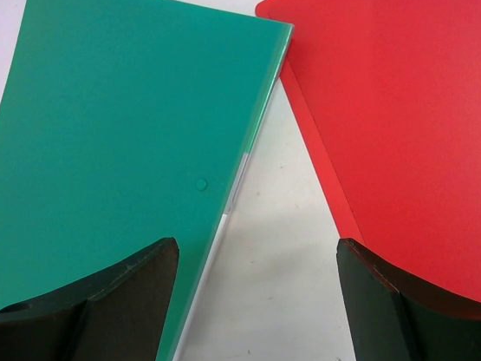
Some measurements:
By how much should the gripper move forward to bring its tips level with the green folder @ (120, 153)?
10.2 cm
How far to the left or right of where the gripper is pointing is the red folder @ (423, 125)?
9.9 cm right
Is the pointing axis of your fingers within 4.4 cm of the green folder @ (120, 153)?
no
How far is the red folder @ (423, 125) beyond where the jaws currently end, along the gripper axis?
8.6 cm
